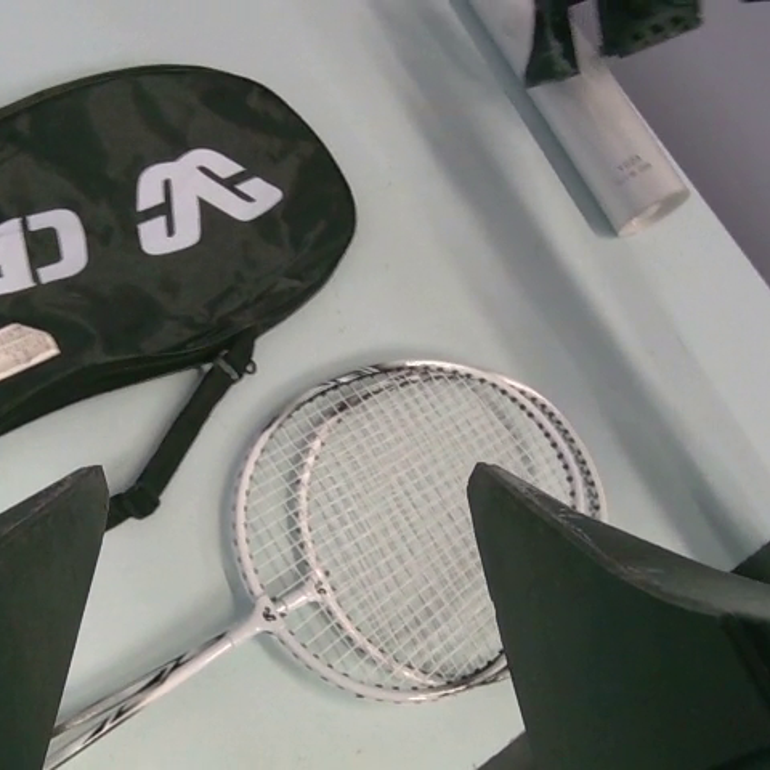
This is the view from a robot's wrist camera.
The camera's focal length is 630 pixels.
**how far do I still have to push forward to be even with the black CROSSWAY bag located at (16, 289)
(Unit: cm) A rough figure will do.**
~20 centimetres

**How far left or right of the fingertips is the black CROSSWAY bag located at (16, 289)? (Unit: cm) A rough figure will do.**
left 16 centimetres

